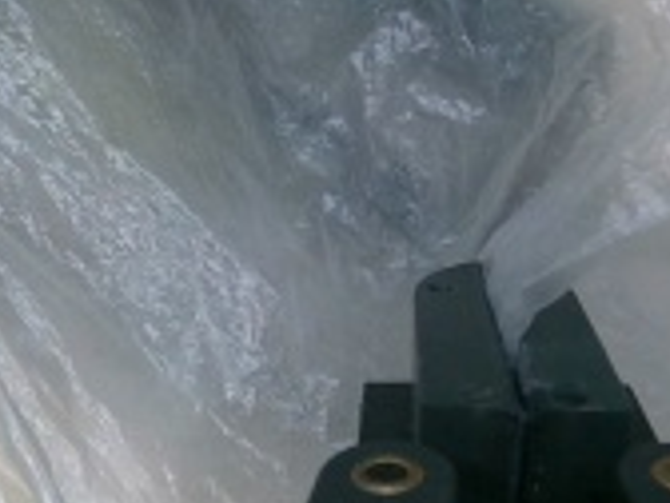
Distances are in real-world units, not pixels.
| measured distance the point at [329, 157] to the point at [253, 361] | 4 cm |
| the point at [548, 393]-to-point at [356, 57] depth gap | 11 cm |
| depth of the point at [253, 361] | 17 cm |
